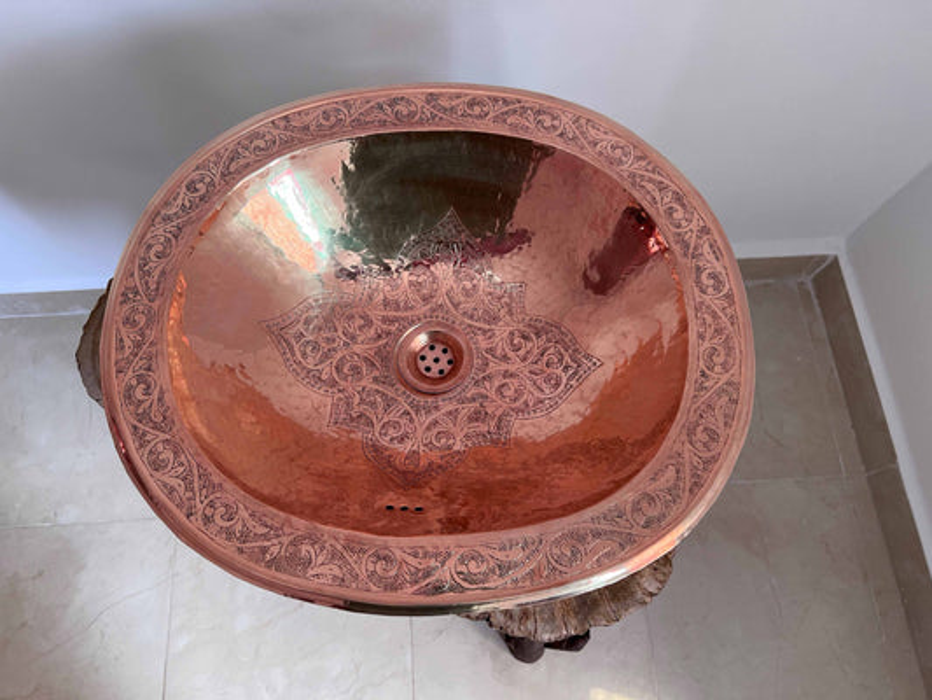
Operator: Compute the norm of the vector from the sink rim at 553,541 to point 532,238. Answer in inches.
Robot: around 10.3 inches
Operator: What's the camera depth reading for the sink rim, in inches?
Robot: around 19.8 inches
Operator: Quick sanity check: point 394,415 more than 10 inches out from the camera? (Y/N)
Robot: Y
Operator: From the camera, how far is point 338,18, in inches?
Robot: around 27.4 inches
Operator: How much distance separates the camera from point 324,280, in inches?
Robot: around 25.7 inches
